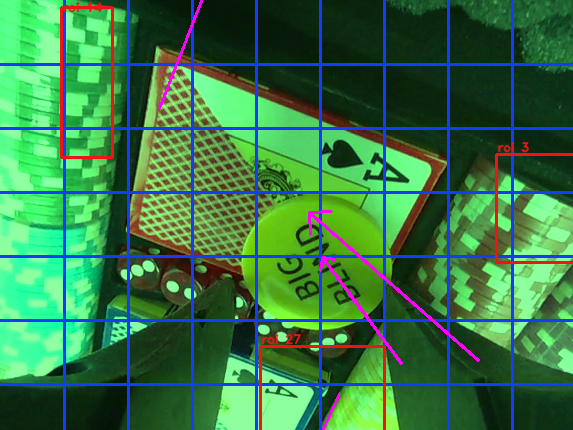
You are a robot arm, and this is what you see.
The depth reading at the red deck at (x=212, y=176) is 138 mm.
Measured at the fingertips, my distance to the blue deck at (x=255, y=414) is 68 mm.
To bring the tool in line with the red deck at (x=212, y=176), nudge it left.
